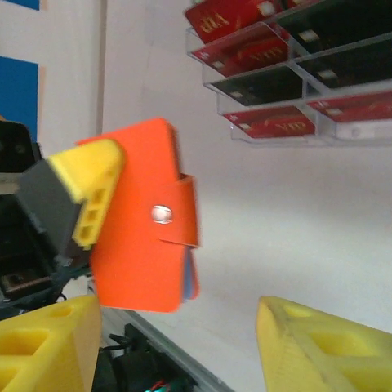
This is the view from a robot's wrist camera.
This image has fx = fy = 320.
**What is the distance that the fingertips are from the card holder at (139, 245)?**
88 mm away.

